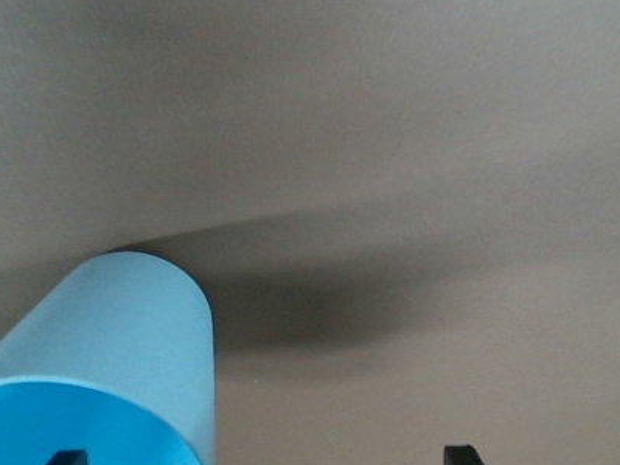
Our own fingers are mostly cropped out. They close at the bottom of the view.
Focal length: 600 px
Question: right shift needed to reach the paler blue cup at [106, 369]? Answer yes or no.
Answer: No.

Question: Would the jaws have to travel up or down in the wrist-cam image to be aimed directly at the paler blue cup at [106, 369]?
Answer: up

